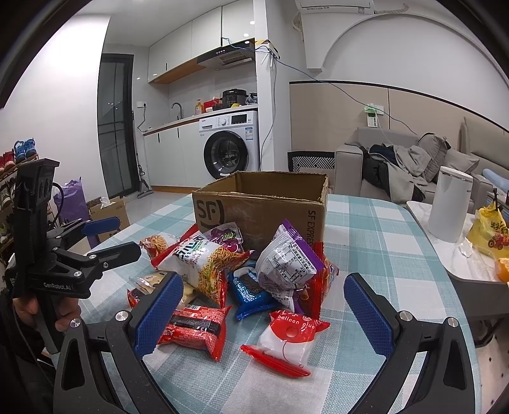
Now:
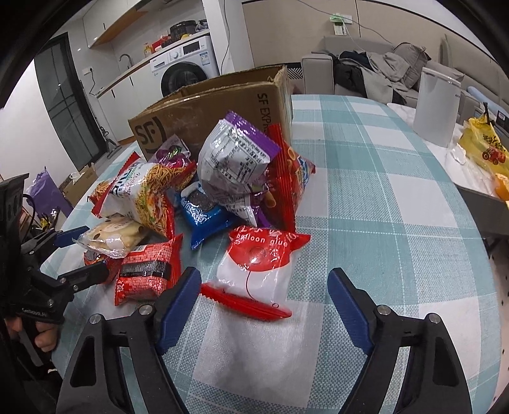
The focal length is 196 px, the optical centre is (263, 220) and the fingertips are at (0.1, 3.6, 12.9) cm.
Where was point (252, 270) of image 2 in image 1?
[288, 341]
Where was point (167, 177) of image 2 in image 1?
[227, 259]
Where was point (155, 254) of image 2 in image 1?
[210, 316]
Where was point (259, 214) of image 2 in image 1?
[296, 304]
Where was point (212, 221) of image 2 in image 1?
[257, 301]
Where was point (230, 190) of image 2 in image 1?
[281, 284]
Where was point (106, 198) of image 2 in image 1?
[168, 256]
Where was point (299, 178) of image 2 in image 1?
[328, 281]
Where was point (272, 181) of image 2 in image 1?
[309, 281]
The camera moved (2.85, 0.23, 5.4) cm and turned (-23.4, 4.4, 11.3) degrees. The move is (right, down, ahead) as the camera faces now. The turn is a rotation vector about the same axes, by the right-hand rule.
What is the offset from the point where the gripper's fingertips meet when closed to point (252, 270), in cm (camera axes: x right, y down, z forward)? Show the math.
Match in image 1: (288, 341)
Lens distortion: too large to triangulate
Depth ≈ 11.4 cm
Right of the camera = (x - centre x) × depth / focal length = (252 - 263) × 11.4 / 196 = -0.6 cm
Down from the camera = (y - centre y) × depth / focal length = (270 - 220) × 11.4 / 196 = 2.9 cm
Offset = (right, down, depth) - fingertips = (-0.6, 2.9, 11.4) - (0.1, 3.6, 12.9) = (-0.7, -0.7, -1.5) cm
Between the fingers? yes
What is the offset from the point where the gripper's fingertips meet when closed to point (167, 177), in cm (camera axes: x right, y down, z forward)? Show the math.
Match in image 1: (227, 259)
Lens distortion: too large to triangulate
Depth ≈ 15.0 cm
Right of the camera ≈ -8.2 cm
Down from the camera ≈ -3.6 cm
Offset = (right, down, depth) - fingertips = (-8.2, -3.6, 15.0) - (0.1, 3.6, 12.9) = (-8.3, -7.2, 2.1) cm
Between the fingers? no
